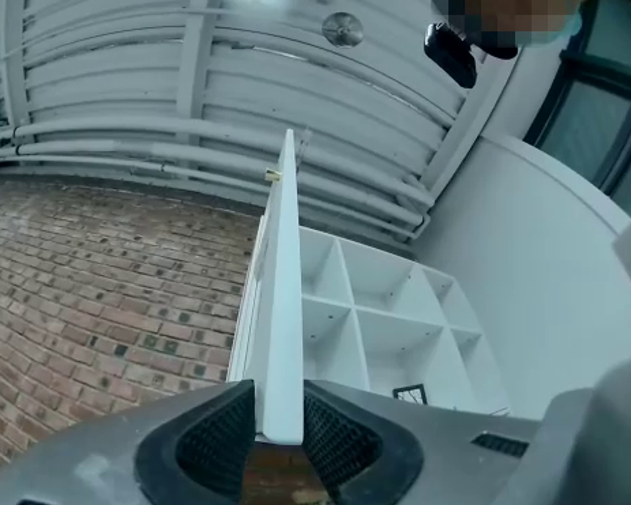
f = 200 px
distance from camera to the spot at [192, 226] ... 0.956 m
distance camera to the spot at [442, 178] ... 1.539 m
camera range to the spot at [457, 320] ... 0.894 m
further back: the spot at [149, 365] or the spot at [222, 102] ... the spot at [222, 102]
